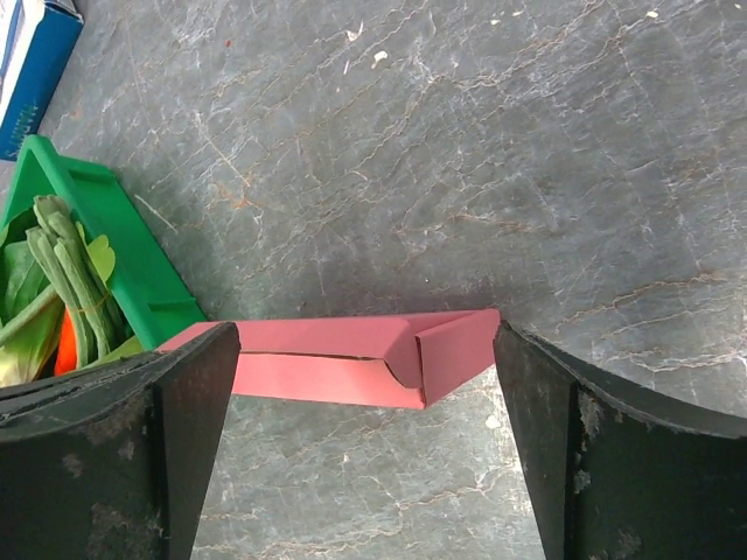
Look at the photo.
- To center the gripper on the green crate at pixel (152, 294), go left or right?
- left
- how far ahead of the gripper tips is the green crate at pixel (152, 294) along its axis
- 114 millimeters
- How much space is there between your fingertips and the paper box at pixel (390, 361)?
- 12 millimeters
